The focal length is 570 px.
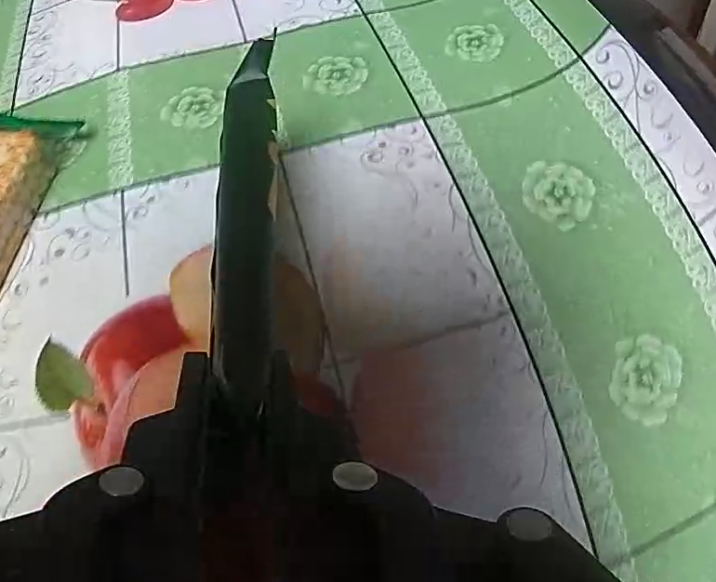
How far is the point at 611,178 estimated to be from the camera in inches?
6.00

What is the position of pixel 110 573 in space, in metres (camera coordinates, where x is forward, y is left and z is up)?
(0.062, 0.029, -0.037)

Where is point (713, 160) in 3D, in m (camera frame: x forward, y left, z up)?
(0.133, -0.101, 0.031)

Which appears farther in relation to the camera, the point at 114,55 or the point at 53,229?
the point at 114,55

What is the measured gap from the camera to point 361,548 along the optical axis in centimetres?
7.5

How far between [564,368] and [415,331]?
1.51 inches

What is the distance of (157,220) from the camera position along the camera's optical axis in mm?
152

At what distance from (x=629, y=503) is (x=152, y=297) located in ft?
0.425

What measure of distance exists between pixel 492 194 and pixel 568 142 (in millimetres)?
31

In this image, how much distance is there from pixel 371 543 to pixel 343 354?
6.6cm

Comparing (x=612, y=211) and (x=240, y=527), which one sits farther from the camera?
(x=612, y=211)

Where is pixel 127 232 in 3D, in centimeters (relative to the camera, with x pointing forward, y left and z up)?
(15.0, 6.4, 1.6)

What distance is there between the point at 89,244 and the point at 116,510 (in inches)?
3.96

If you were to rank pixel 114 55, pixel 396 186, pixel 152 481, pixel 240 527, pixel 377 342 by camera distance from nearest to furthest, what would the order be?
pixel 152 481 → pixel 240 527 → pixel 377 342 → pixel 396 186 → pixel 114 55

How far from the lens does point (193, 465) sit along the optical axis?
3.25 inches

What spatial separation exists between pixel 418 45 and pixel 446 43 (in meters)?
0.010

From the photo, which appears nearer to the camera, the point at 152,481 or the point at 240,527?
the point at 152,481

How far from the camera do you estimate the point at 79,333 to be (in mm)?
136

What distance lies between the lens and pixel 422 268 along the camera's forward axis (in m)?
0.146

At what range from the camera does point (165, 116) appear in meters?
0.171

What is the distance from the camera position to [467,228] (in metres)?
0.151

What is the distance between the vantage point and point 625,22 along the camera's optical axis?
0.160 m

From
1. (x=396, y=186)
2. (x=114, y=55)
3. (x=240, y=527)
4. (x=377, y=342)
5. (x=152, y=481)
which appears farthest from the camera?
(x=114, y=55)
